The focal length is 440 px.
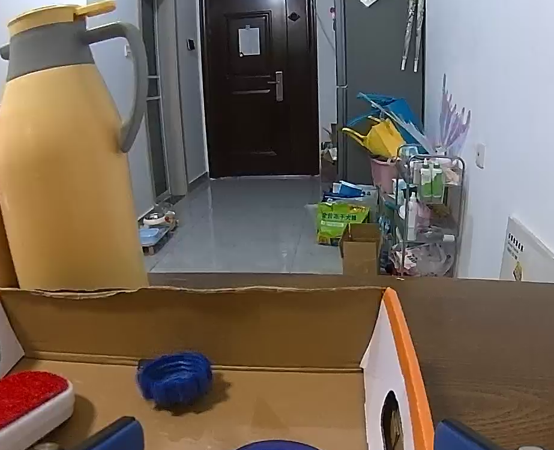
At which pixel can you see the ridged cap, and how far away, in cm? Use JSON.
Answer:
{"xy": [176, 377], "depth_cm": 28.3}

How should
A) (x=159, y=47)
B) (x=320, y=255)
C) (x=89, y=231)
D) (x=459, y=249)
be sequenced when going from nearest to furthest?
1. (x=89, y=231)
2. (x=459, y=249)
3. (x=320, y=255)
4. (x=159, y=47)

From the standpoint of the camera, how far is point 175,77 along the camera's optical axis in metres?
3.825

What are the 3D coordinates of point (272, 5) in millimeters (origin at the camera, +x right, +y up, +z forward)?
(-62, 2230, 4107)

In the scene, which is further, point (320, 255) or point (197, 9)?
point (197, 9)

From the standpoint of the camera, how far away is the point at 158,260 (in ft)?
8.989

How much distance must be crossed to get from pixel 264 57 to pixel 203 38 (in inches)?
26.30

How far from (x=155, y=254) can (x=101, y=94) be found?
101.21 inches

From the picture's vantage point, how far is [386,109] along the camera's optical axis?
2134 millimetres

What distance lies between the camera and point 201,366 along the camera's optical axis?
0.951 feet

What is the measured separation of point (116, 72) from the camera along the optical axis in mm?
2818

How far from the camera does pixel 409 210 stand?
187.2cm

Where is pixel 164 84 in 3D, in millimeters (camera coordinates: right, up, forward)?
(-1002, 1300, 3825)

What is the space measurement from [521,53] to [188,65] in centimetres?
349.7

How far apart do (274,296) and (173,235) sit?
9.761 feet

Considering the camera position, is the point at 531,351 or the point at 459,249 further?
the point at 459,249

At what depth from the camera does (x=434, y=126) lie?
7.621 ft

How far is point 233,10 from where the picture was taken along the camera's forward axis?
4173 mm
